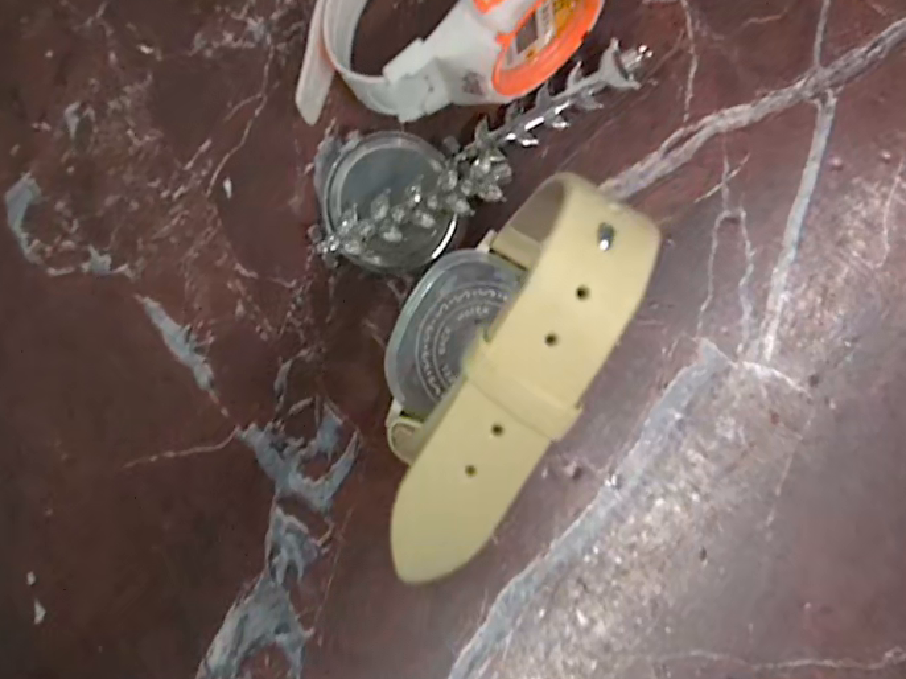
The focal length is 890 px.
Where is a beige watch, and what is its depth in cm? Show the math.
Position in the image: (579, 247)
Opposite edges: (397, 572), (604, 194)
Size in pixels = √((604 − 397)² + (572 − 194)²) = 431 px
True size ≈ 5.8 cm
Depth = focal length × true size / size in pixels = 890 × 5.8 / 431 = 12.0 cm
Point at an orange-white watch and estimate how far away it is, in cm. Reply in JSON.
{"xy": [526, 11], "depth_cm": 15.0}
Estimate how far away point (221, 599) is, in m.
0.18
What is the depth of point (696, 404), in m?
0.18
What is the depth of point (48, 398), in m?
0.18
